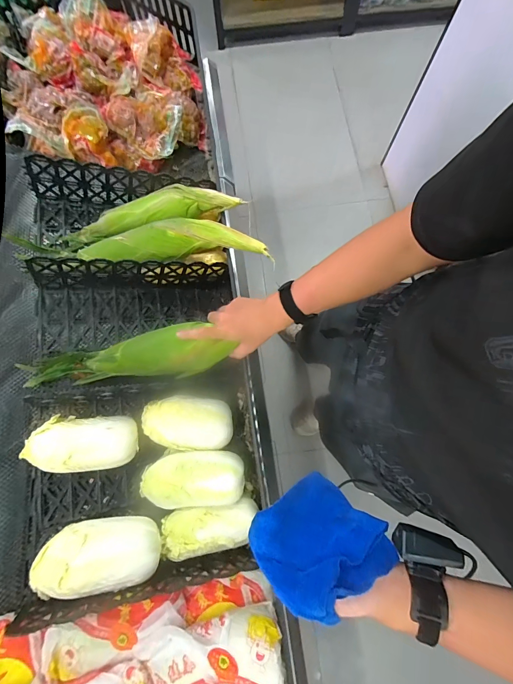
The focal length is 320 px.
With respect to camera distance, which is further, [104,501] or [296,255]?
[296,255]

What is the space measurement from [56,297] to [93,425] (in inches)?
10.71

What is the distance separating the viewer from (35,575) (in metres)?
0.457

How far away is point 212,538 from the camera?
0.561 metres

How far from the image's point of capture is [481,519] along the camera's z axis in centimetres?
24.8

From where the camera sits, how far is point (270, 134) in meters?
2.023

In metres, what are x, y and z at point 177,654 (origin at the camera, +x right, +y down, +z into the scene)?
(-0.112, 0.444, 0.465)

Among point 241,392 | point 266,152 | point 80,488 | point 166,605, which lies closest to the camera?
point 166,605

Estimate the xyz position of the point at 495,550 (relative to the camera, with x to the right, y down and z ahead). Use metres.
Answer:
(0.179, 0.155, 0.242)

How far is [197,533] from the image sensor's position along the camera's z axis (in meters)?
0.551

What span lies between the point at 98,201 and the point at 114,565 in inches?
27.55

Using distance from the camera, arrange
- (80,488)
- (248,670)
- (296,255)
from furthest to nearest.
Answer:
1. (296,255)
2. (80,488)
3. (248,670)

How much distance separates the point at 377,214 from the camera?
159.8 cm

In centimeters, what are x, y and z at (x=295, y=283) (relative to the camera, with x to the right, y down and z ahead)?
(5.8, -8.8, 48.4)

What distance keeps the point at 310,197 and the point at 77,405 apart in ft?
4.871

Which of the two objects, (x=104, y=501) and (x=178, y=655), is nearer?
(x=178, y=655)

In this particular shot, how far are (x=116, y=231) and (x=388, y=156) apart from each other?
173.4 centimetres

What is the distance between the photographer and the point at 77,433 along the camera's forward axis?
1.717 feet

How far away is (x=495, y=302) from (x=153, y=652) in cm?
62.1

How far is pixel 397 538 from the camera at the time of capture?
0.374 m

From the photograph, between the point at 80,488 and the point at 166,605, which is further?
the point at 80,488

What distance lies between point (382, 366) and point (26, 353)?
61.5 centimetres

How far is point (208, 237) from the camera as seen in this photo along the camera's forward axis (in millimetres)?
628
